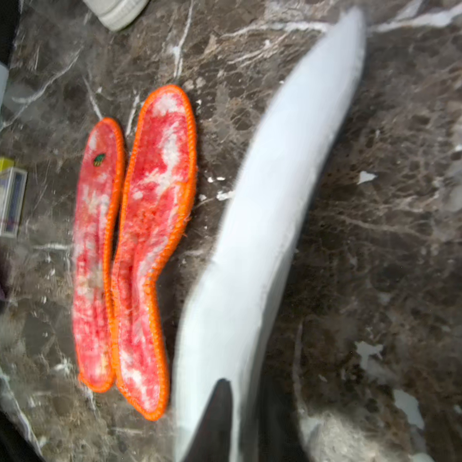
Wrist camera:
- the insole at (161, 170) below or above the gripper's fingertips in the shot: above
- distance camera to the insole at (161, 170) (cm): 20.6
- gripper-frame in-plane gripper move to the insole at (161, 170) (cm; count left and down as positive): (+6.7, -4.0)
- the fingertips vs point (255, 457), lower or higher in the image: higher
